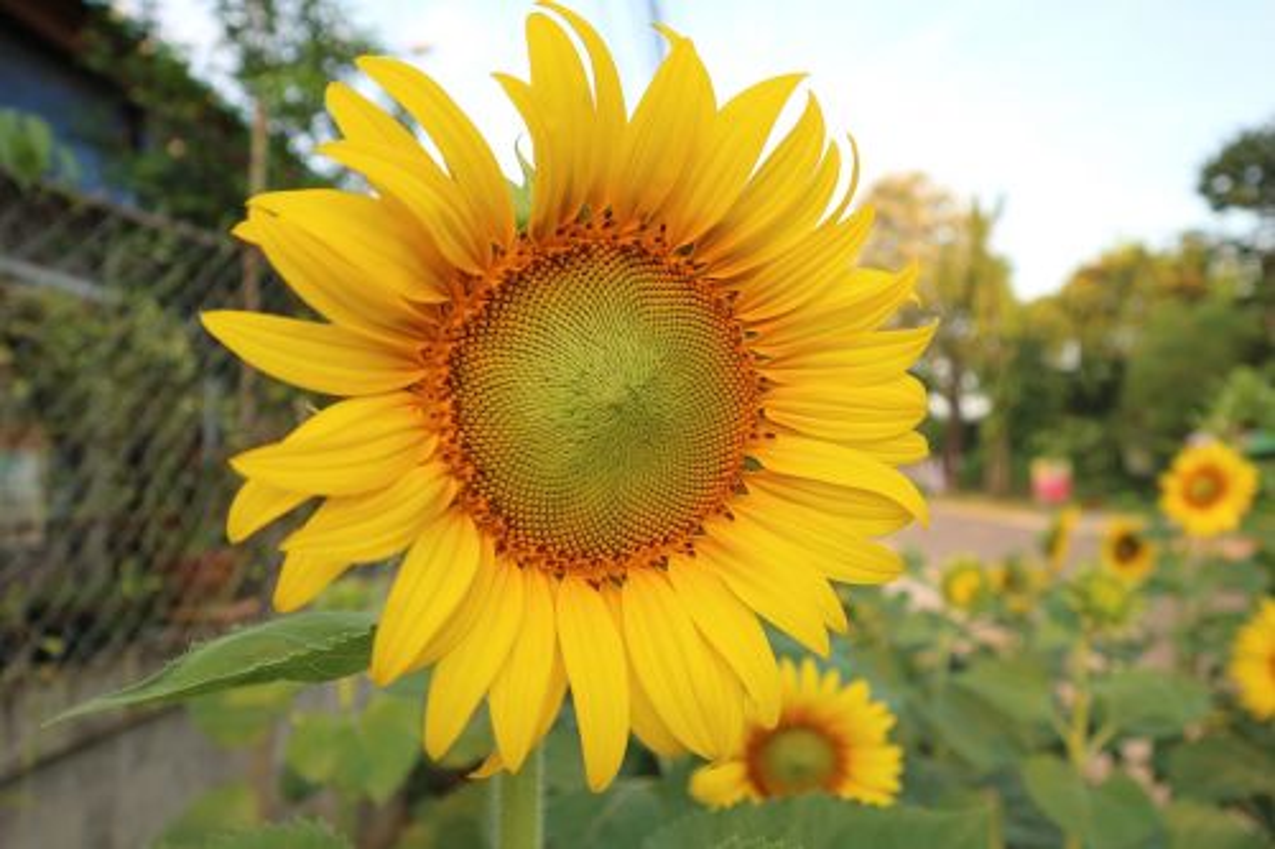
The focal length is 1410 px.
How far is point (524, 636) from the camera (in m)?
0.41
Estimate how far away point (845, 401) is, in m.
0.44
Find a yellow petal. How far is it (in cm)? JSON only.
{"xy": [314, 353], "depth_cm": 38.2}
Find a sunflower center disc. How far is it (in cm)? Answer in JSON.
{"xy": [600, 406], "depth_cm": 43.1}
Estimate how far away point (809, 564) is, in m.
0.43
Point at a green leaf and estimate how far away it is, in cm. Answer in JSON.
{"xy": [253, 661], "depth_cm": 37.7}
